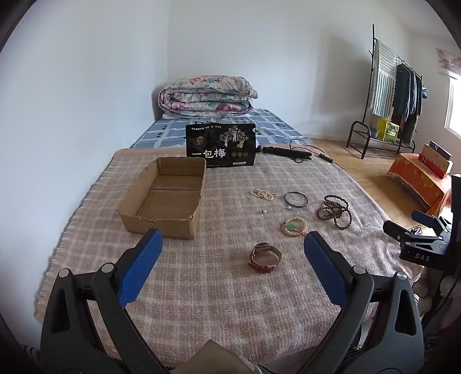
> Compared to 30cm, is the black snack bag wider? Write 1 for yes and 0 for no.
0
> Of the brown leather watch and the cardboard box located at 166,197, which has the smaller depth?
the brown leather watch
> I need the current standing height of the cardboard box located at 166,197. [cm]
It's 6.5cm tall.
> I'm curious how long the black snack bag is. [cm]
Approximately 23.6cm.
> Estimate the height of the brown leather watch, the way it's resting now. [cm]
It's 2.1cm tall.
